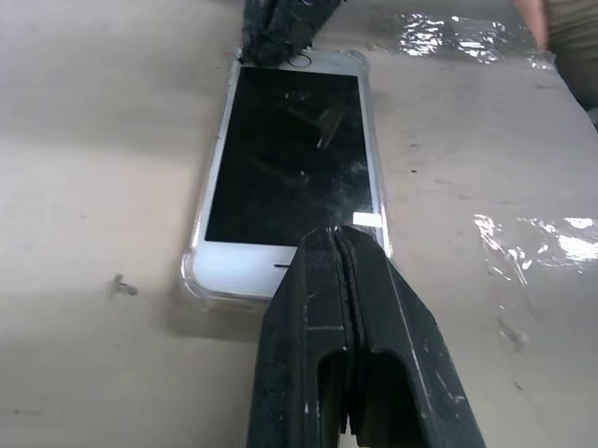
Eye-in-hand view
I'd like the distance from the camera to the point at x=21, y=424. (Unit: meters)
~0.078 m

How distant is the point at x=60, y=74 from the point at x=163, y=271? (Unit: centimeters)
~10.2 cm

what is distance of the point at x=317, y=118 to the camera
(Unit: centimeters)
~13.6 cm

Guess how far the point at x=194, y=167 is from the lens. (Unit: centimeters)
~12.2 cm

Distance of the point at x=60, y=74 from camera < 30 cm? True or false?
True

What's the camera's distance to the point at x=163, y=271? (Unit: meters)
~0.102 m

